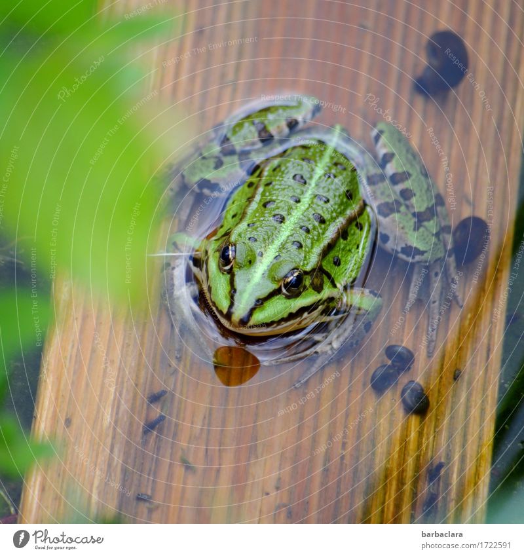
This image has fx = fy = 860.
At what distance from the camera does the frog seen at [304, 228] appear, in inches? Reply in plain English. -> 9.3 inches from the camera.
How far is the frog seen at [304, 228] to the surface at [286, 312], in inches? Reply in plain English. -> Roughly 1.0 inches.
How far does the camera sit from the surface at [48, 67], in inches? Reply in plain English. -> It's 9.9 inches away.
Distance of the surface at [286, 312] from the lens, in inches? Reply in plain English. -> 9.1 inches from the camera.
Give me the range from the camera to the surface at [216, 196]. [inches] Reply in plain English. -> About 9.9 inches from the camera.
